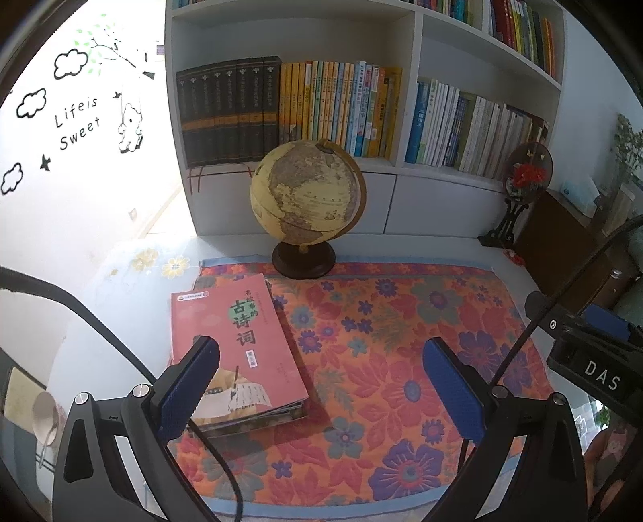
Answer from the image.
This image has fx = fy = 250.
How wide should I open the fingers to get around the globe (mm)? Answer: 185
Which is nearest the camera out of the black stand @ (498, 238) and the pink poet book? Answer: pink poet book
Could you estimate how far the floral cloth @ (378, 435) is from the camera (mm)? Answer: 279
